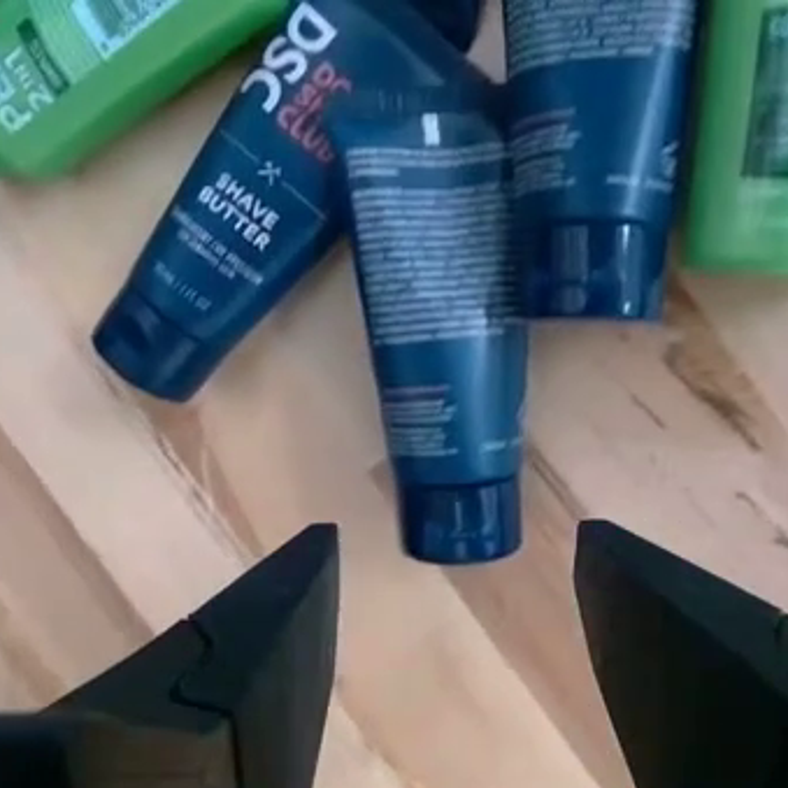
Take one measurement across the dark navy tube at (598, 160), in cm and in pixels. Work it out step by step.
Actual size ~ 2.9 cm
Opposite edges: (514, 160), (677, 160)
Apparent size = 677 - 514 = 163 px
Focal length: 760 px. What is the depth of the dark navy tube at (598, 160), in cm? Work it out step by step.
Distance = focal length * actual size / apparent size = 760 * 2.9 / 163 = 13.5 cm
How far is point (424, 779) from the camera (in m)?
0.208
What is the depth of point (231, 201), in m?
0.161
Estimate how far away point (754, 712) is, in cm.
6.3
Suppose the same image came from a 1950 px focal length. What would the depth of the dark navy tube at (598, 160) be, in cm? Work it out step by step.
Distance = focal length * actual size / apparent size = 1950 * 2.9 / 163 = 34.7 cm
